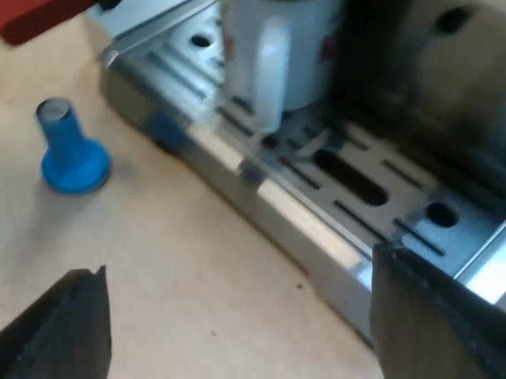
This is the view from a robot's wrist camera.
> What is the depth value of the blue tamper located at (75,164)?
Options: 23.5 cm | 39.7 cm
39.7 cm
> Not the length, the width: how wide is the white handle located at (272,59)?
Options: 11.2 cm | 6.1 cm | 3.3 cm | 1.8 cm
1.8 cm
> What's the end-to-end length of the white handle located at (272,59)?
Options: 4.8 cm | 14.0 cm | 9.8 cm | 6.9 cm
6.9 cm
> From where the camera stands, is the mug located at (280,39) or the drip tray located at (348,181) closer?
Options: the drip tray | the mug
the mug
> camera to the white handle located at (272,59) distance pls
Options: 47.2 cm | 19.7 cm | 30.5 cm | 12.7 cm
30.5 cm
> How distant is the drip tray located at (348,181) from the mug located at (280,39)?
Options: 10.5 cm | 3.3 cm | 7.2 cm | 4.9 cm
10.5 cm
